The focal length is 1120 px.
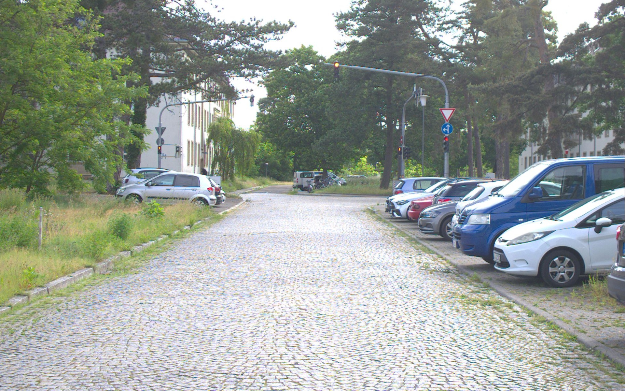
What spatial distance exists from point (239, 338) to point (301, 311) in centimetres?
200

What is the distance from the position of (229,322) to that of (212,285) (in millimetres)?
4078

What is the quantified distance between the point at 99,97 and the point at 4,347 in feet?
103

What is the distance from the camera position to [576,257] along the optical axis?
53.5 ft

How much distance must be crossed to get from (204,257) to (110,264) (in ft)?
8.77

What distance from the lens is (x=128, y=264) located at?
63.9 feet

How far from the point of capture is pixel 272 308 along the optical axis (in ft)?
42.7

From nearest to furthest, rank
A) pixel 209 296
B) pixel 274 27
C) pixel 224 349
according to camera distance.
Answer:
pixel 224 349
pixel 209 296
pixel 274 27

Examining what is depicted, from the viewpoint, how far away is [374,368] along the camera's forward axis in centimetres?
898

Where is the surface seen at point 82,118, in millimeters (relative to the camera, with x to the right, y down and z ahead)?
(-8103, -2569, 39683)

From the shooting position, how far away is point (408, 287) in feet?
53.1

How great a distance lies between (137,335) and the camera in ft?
35.9

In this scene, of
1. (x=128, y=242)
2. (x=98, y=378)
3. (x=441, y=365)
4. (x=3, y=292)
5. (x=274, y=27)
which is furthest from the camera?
(x=274, y=27)

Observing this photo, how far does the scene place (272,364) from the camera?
9.08m

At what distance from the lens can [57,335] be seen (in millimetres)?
11052

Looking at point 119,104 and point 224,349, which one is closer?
point 224,349

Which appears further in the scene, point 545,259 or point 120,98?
point 120,98

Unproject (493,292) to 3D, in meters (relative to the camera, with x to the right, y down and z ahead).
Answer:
(2.66, 1.47, 16.28)

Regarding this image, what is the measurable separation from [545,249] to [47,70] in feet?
86.8

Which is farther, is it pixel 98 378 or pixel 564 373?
pixel 564 373

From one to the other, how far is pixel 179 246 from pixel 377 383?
1669 cm

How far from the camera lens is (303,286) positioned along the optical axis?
618 inches

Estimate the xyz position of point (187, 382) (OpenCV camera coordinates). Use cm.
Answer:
(-92, 141, 833)
